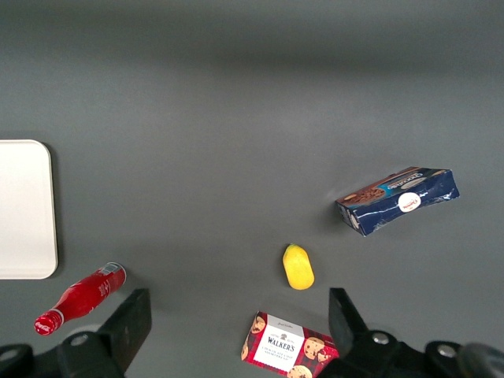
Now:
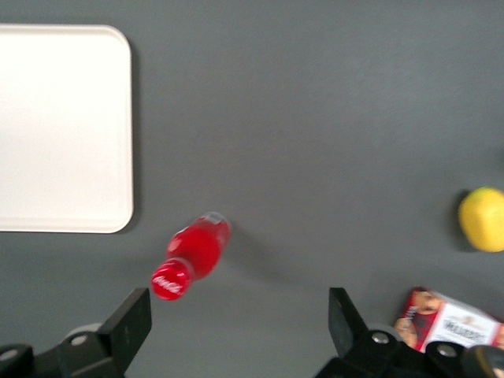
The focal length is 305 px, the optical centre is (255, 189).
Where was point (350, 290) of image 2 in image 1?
[215, 315]
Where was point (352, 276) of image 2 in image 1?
[215, 305]
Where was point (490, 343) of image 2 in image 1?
[295, 352]
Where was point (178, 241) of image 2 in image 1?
[64, 294]
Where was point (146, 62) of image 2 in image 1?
[60, 161]
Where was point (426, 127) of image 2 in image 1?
[260, 200]
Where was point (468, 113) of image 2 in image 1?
[290, 189]
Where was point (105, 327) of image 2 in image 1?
on the gripper
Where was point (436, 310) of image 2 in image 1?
[261, 330]
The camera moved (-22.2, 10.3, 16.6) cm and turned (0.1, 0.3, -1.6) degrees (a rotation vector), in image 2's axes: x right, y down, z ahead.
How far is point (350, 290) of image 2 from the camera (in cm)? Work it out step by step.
Match in image 1: (215, 315)
Lens distortion: small
Corrected for the turn = (215, 315) rotated by (-0.1, -0.3, 1.6) degrees = (210, 315)
Parallax in x = 210 − 350 = -140 px
Pixels from centre = 210 − 255 = -45 px
Depth = (focal length × move right − pixels from centre × move ahead) ÷ parallax = (305 × (-22.2) − (-45) × 16.6) ÷ (-140) = (-6771 − (-747)) ÷ (-140) = -6024 ÷ (-140) = 43.0 cm
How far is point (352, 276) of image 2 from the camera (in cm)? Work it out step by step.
Match in image 1: (215, 305)
Lens distortion: small
Corrected for the turn = (215, 305) rotated by (-0.1, -0.3, 1.6) degrees = (210, 305)
Parallax in x = 210 − 352 = -142 px
Pixels from centre = 210 − 255 = -45 px
Depth = (focal length × move right − pixels from centre × move ahead) ÷ parallax = (305 × (-22.2) − (-45) × 16.6) ÷ (-142) = (-6771 − (-747)) ÷ (-142) = -6024 ÷ (-142) = 42.4 cm
